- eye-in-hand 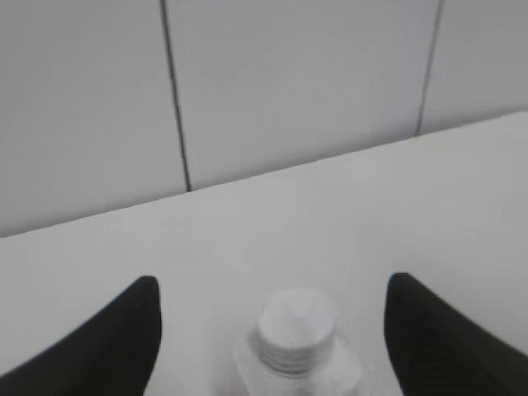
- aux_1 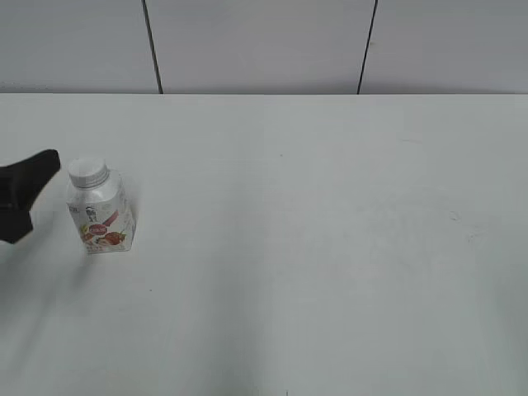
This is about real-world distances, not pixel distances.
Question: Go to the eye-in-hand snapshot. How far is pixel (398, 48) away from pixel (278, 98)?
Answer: 194 mm

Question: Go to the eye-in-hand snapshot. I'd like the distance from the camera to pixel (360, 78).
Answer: 584 mm

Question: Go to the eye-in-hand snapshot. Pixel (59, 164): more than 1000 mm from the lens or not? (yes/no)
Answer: no

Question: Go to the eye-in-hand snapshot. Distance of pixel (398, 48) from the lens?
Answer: 584 mm

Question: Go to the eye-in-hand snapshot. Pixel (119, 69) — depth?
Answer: 447 mm

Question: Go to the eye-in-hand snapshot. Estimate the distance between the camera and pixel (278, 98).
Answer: 546 mm

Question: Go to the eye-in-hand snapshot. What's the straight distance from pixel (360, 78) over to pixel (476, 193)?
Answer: 232 mm

